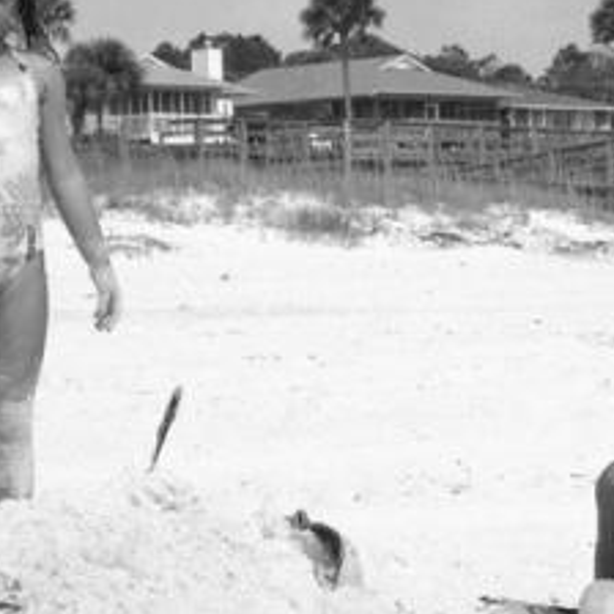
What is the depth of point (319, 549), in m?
3.553
